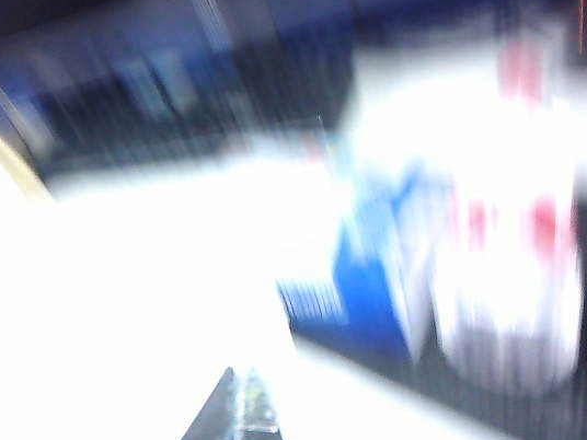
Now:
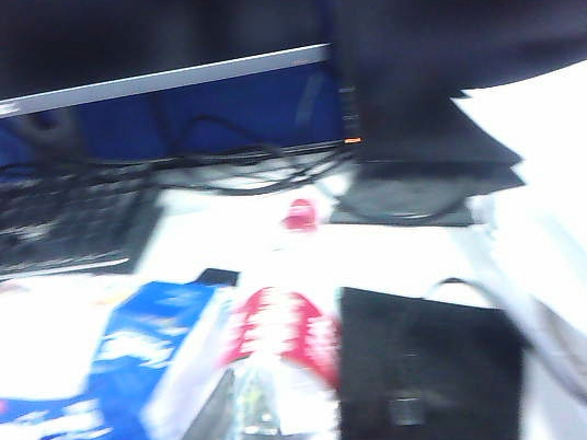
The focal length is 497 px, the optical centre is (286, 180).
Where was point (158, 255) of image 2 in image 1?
[356, 121]
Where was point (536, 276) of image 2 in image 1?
out of view
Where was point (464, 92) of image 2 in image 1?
out of view
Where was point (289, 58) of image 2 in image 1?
out of view
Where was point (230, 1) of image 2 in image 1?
out of view
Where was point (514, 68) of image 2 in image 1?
out of view
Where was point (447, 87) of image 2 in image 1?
out of view
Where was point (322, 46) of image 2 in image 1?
out of view
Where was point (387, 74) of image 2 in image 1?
out of view
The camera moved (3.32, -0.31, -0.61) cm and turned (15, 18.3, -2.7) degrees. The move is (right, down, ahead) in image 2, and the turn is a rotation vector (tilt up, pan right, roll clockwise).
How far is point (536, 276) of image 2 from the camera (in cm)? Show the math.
In image 1: out of view, so can't triangulate
Estimated depth ≈ 28.7 cm
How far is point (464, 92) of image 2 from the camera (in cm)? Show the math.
In image 1: out of view, so can't triangulate
Estimated depth ≈ 39.7 cm
